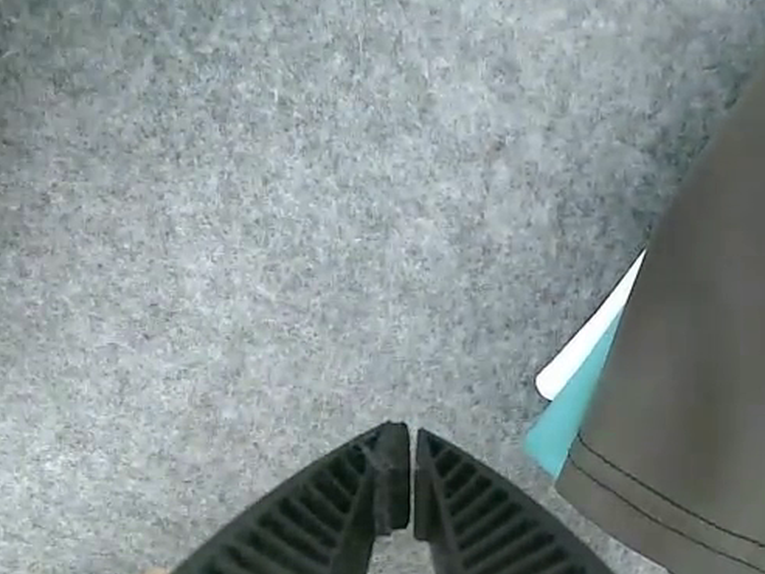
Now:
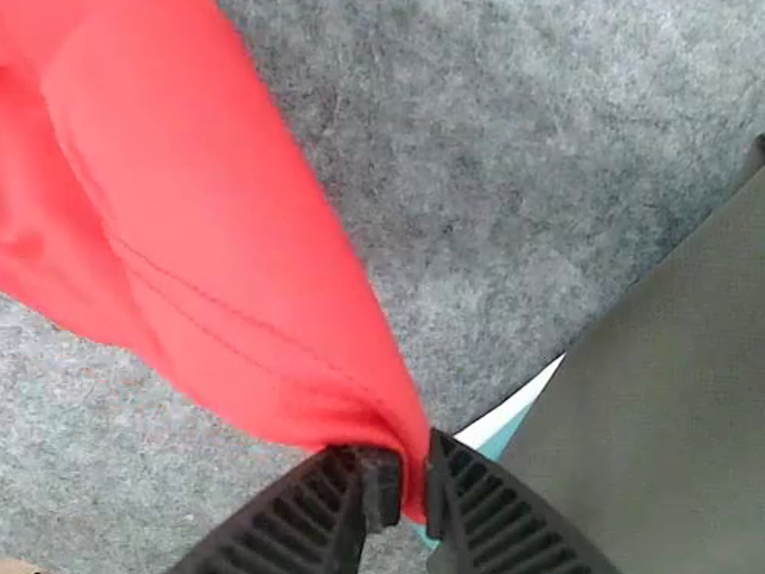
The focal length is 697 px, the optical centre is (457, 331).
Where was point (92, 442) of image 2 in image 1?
[206, 441]
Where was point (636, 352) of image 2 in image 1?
[731, 207]
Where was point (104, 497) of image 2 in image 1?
[229, 492]
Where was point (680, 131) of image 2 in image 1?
out of view
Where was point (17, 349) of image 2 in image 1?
[118, 365]
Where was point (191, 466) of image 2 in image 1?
[303, 445]
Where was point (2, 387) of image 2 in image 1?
[112, 404]
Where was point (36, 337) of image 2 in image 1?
[132, 349]
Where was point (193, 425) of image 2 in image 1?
[295, 404]
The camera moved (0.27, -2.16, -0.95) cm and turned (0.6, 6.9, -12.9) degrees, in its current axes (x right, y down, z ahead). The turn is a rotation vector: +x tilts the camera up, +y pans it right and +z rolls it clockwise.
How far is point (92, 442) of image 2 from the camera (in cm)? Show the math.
In image 1: (206, 441)
Lens distortion: small
Without the rotation = (206, 441) rotated by (-0.6, -6.9, 12.9) degrees = (86, 383)
Disparity in y = 383 - 442 = -59 px
Pixels from centre = 383 - 331 = 52 px
Depth = (focal length × move down - pixels from centre × move ahead) / disparity = (697 × (-2.16) - 52 × (-0.95)) / (-59) = (-1505.52 - (-49.4)) / (-59) = -1456.12 / (-59) = 24.7 cm
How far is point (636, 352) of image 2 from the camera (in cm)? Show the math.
In image 1: (731, 207)
Lens distortion: small
Without the rotation = (731, 207) rotated by (-0.6, -6.9, 12.9) degrees = (657, 272)
Disparity in y = 272 - 352 = -80 px
Pixels from centre = 272 - 331 = -59 px
Depth = (focal length × move down - pixels from centre × move ahead) / disparity = (697 × (-2.16) - (-59) × (-0.95)) / (-80) = (-1505.52 - 56.05) / (-80) = -1561.57 / (-80) = 19.5 cm
